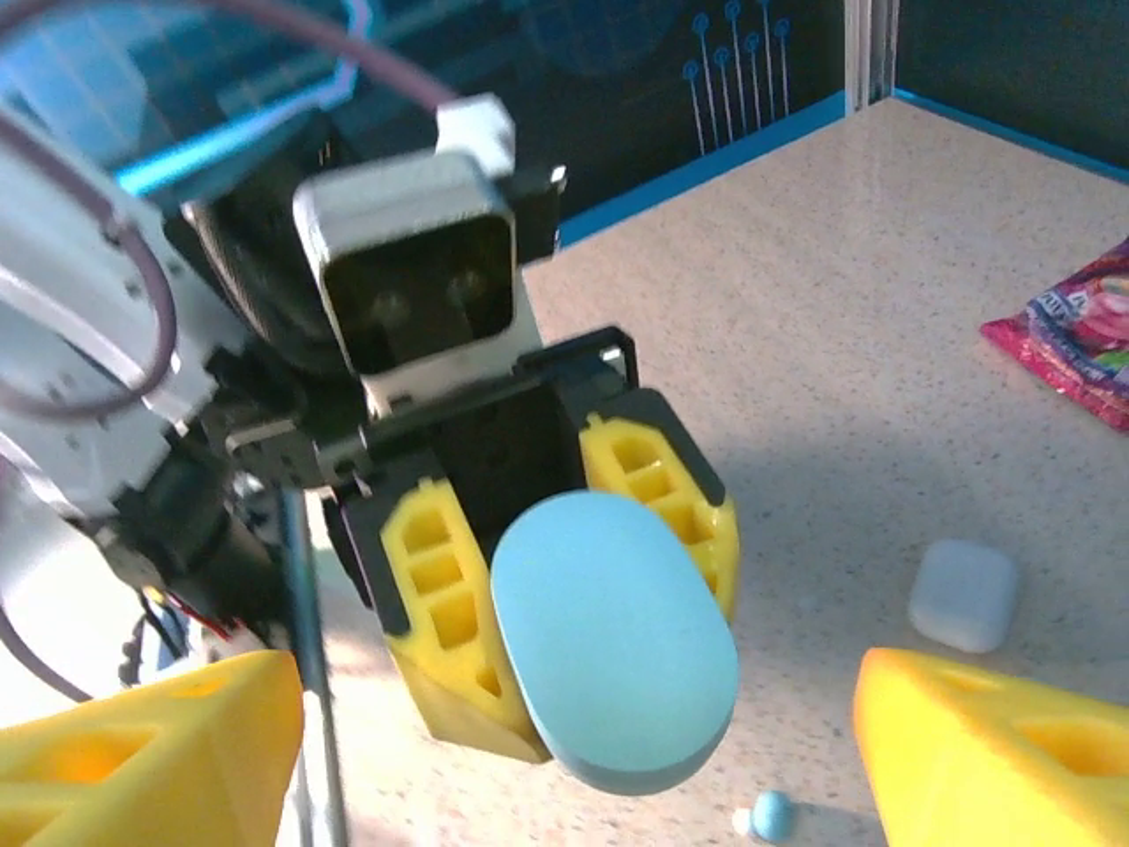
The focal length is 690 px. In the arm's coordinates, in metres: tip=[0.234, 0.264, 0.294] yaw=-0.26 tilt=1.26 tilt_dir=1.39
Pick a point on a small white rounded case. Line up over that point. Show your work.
Small white rounded case: at (964, 595)
Spot straight below the gripper: (627, 772)
Gap right in the picture ≈ 0.137 m
Gap up in the picture ≈ 0.147 m
Picture right, in the arm's axes = (cos(yaw), sin(yaw)) = (cos(-0.26), sin(-0.26)) = (0.966, -0.257)
Picture up, in the arm's axes = (-sin(yaw), cos(yaw)) = (0.257, 0.966)
Move = gap right × picture right + gap up × picture up = 0.137 × (0.966, -0.257) + 0.147 × (0.257, 0.966) = (0.170, 0.107) m
Target = tip + move = (0.234, 0.264) + (0.170, 0.107) = (0.404, 0.371) m
Distance to move = √(0.170² + 0.107²) = 0.201 m
Lined up before moving (within 0.02 m)? 0.201 ≥ 0.02, so no
